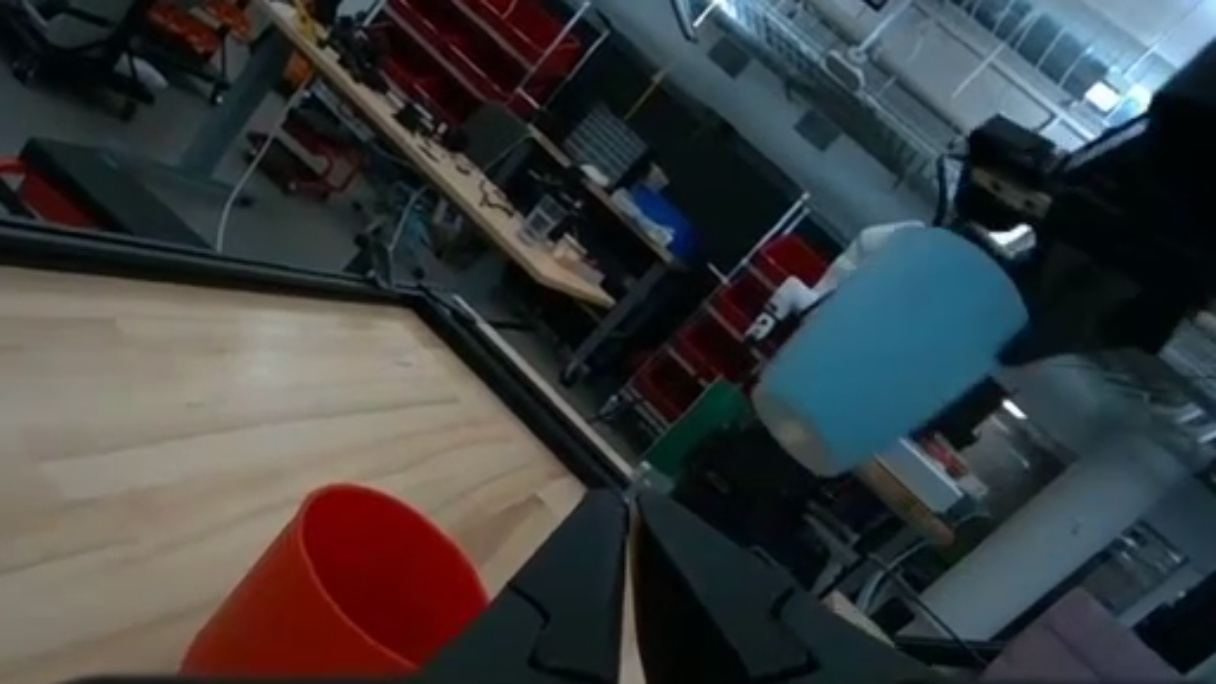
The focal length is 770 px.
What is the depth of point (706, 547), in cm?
8.4
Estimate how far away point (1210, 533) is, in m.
4.115
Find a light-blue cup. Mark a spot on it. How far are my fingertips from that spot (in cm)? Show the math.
Where the fingertips would meet: pixel (629, 534), depth: about 11.0 cm
Light-blue cup: pixel (897, 344), depth: about 32.5 cm
Forward = object depth - fingertip depth = 32.5 - 11.0 = 21.5 cm
Right of the fingertips: about 13.4 cm
Down from the fingertips: about -4.3 cm
Straight-line distance = sqrt(forward^2 + right^2 + down^2) = sqrt(21.5^2 + 13.4^2 + (-4.3)^2) = 25.7 cm
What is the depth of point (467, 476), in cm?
60.6
